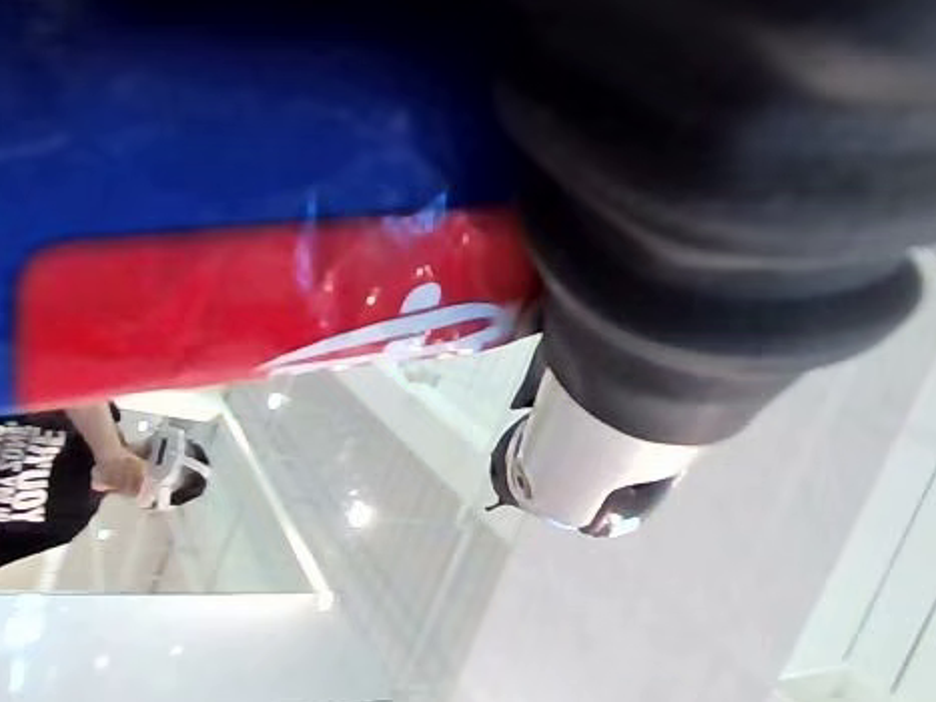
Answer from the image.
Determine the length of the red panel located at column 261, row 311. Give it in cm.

Maybe 5.2 cm.

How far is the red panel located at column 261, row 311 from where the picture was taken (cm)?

I'd estimate 6.0 cm.

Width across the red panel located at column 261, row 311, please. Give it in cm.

About 1.3 cm, judging by the image.

